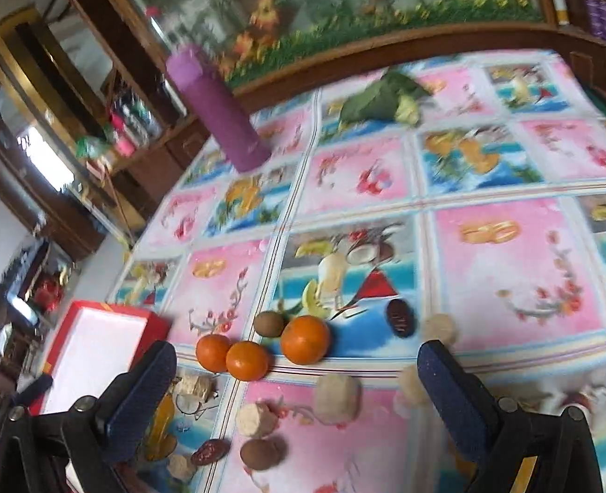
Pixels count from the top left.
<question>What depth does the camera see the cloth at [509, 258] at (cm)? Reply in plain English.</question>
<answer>17.6 centimeters, roughly.</answer>
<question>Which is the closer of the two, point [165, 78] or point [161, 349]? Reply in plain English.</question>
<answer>Point [161, 349] is closer to the camera.</answer>
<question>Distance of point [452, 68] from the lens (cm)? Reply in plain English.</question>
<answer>Maybe 35.6 centimeters.</answer>
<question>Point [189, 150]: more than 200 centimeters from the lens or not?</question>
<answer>no</answer>
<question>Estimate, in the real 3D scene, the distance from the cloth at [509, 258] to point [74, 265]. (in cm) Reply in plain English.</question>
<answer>Best guess: 427.1 centimeters.</answer>
